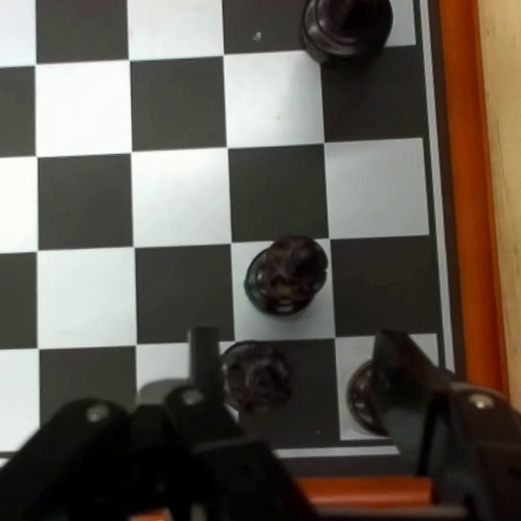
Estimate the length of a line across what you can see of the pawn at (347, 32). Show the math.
Real span: about 3.6 cm
Opposite edges: (300, 32), (390, 32)
Apparent span = 390 - 300 = 90 px
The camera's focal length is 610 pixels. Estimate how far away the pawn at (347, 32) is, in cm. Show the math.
Depth = focal length * real span / apparent span = 610 * 3.6 / 90 = 24.4 cm
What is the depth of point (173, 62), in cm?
25.7
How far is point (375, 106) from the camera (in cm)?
25.2
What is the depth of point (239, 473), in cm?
9.3
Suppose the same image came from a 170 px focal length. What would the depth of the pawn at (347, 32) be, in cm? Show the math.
Depth = focal length * real span / apparent span = 170 * 3.6 / 90 = 6.8 cm
